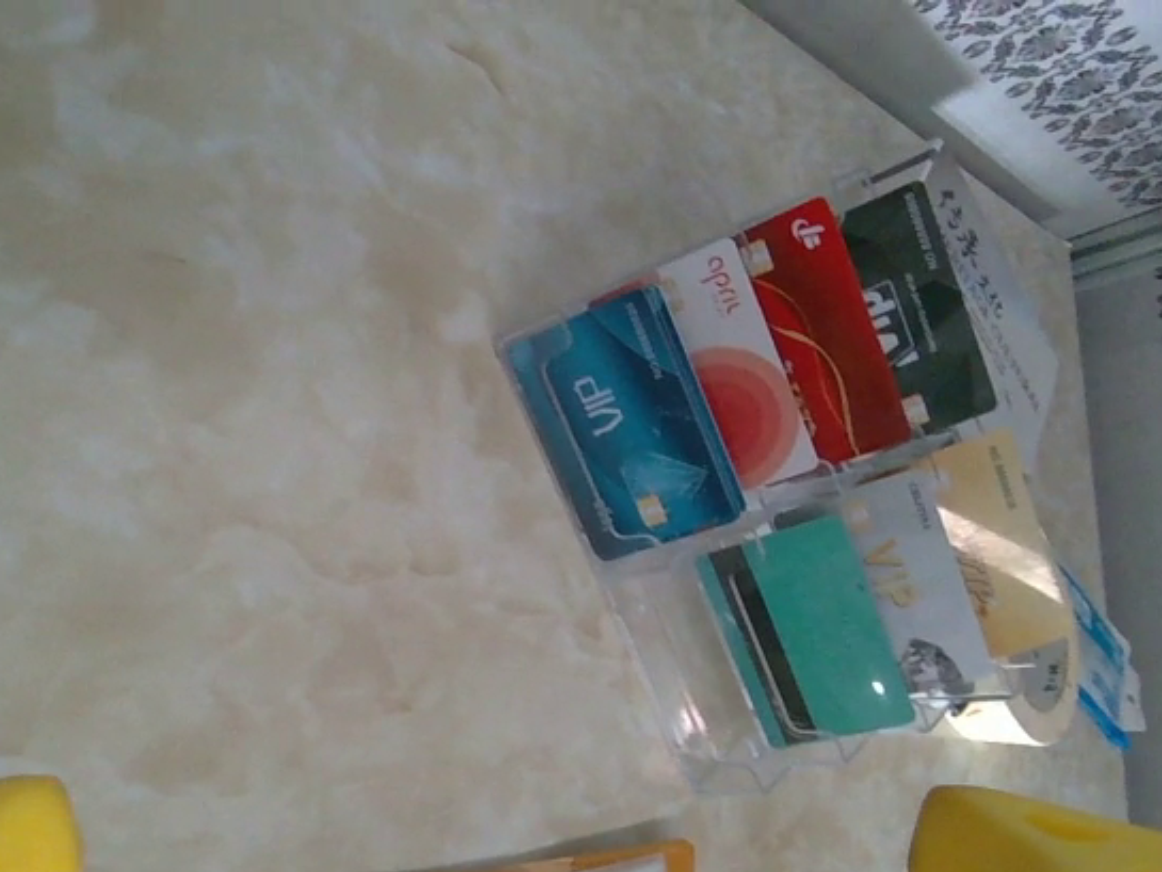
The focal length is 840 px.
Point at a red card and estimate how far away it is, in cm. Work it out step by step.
Location: (807, 282)
Opposite edges: (780, 213), (868, 451)
Span in pixels = √((868 − 780)² + (451 − 213)²) = 254 px
Real span ≈ 8.8 cm
Depth = focal length × real span ÷ span in pixels = 840 × 8.8 ÷ 254 = 29.1 cm
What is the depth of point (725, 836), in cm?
34.7
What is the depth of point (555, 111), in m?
0.34
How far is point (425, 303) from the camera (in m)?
0.29
